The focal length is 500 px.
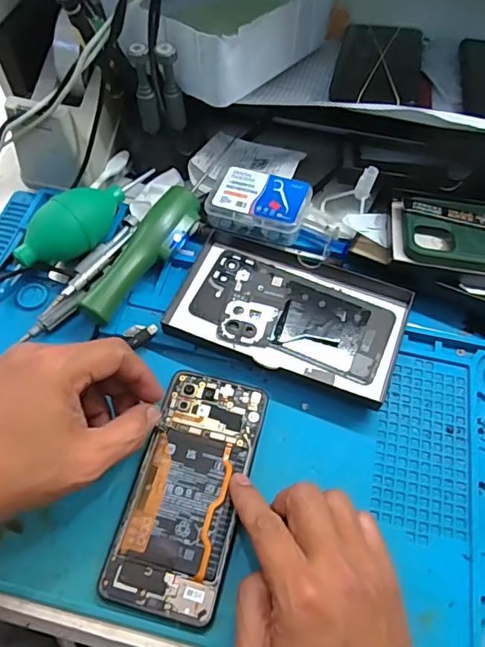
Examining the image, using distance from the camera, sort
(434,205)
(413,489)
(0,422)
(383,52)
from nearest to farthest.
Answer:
(0,422) < (413,489) < (434,205) < (383,52)

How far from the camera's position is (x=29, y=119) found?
41.2 centimetres

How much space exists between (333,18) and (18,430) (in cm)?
52.4

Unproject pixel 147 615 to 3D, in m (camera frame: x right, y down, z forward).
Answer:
(-0.058, 0.179, 0.304)

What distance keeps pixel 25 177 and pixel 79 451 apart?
1.030 ft

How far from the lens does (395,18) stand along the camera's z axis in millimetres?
532

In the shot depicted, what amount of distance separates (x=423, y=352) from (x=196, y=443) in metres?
0.20

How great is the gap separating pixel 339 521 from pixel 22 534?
8.14 inches

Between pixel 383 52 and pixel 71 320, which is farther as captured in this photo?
pixel 383 52

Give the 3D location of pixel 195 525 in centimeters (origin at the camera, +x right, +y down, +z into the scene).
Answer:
(-3.1, 13.3, 32.7)

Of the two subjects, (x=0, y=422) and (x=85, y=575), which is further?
(x=85, y=575)

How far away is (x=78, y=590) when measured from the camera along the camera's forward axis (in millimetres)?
313

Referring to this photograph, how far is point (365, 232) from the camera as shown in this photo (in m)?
0.43

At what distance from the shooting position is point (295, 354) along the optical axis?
0.39 metres

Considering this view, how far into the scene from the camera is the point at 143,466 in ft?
1.14

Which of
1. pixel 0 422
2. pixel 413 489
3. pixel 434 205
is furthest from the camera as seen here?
pixel 434 205

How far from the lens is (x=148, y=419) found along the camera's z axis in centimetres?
32.8

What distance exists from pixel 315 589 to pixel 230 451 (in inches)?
4.60

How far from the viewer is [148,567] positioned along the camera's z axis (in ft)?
1.03

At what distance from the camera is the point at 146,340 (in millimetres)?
390

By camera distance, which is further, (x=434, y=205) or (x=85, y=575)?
(x=434, y=205)

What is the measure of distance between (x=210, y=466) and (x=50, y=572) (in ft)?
0.40

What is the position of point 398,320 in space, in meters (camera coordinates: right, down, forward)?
(0.125, -0.002, 0.399)
